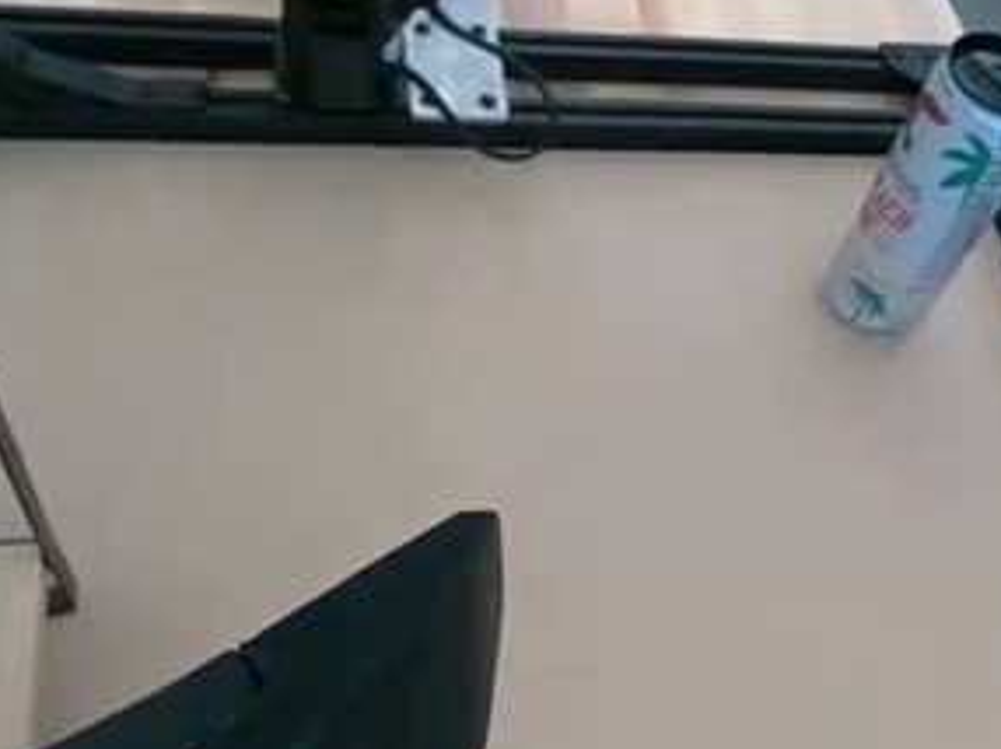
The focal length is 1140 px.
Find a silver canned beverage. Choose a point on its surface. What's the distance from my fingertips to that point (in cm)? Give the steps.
Where the fingertips would meet: at (775, 563), depth ≈ 10.9 cm
Silver canned beverage: at (992, 96), depth ≈ 47.8 cm
Forward = object depth - fingertip depth = 47.8 - 10.9 = 36.9 cm
Right of the fingertips ≈ 12.7 cm
Down from the fingertips ≈ -13.3 cm
Straight-line distance = sqrt(forward^2 + right^2 + down^2) = sqrt(36.9^2 + 12.7^2 + (-13.3)^2) = 41.2 cm
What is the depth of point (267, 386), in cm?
49.3
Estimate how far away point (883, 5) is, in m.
0.751
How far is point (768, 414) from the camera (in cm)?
54.9
